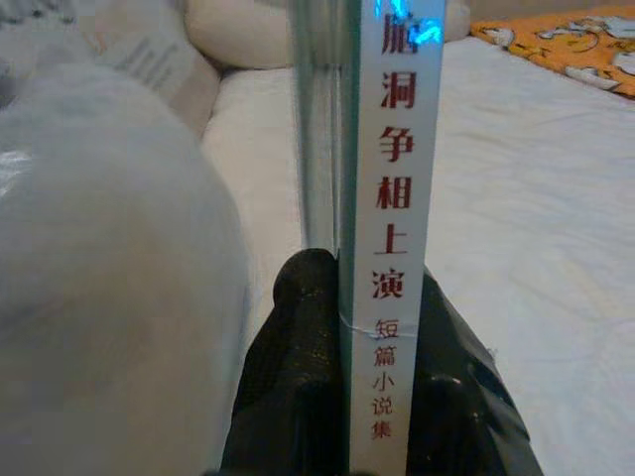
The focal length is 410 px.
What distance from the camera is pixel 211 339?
0.26 m

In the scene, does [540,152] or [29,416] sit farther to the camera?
[540,152]

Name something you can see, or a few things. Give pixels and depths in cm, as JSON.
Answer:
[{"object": "white spine bearing red characters", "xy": [396, 198], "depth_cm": 5.9}]

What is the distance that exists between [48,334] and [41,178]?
0.09 m

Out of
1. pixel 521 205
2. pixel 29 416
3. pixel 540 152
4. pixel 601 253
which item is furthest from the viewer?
pixel 540 152

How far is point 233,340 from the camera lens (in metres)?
0.29

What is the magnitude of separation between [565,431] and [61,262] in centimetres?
33.0

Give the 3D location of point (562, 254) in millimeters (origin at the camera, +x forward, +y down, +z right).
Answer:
(427, 16, 253)

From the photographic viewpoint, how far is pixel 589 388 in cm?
30.7

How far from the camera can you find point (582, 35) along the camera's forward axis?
1005mm

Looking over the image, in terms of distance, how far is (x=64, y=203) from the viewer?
0.20m

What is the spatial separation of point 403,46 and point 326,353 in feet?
0.15

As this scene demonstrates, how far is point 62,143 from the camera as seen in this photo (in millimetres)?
229

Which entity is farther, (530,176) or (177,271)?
(530,176)

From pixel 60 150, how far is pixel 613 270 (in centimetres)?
48.2

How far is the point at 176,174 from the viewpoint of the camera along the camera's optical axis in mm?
291

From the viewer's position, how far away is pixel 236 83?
36.61 inches

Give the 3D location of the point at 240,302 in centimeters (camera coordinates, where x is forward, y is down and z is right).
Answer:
(32.5, 5.2, -6.7)
